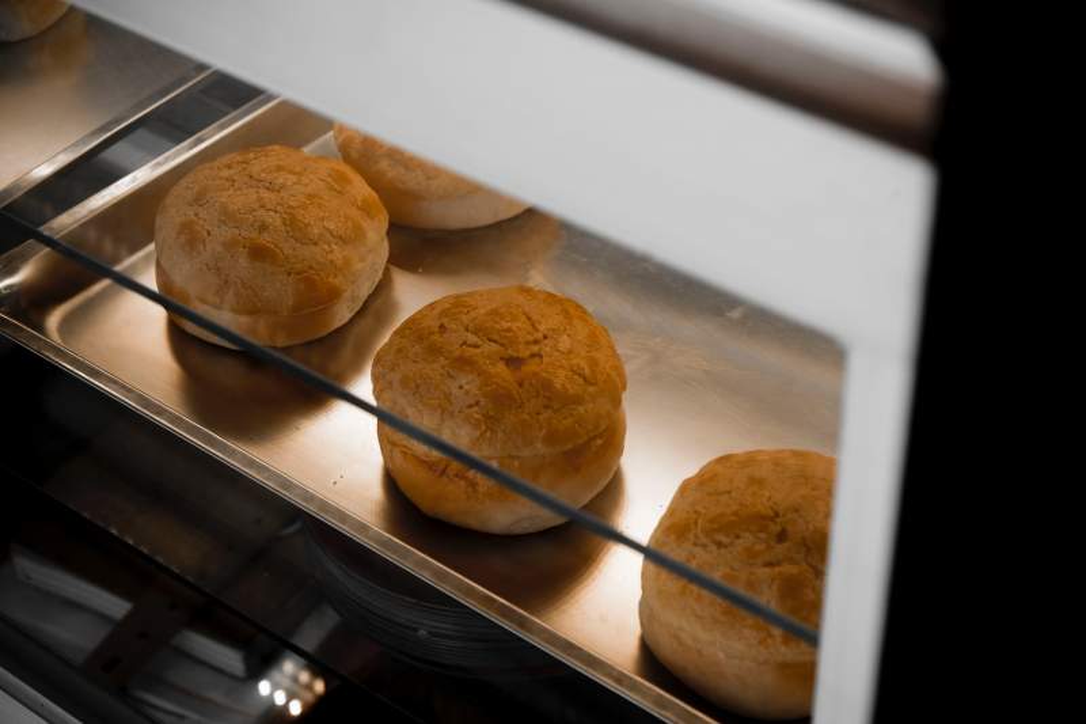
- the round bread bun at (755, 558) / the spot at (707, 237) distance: 228 mm.
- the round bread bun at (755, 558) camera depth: 738 mm.
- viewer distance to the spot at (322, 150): 938 mm.
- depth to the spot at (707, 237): 537 mm.
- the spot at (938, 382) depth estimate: 526 mm.
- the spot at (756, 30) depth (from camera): 512 mm.
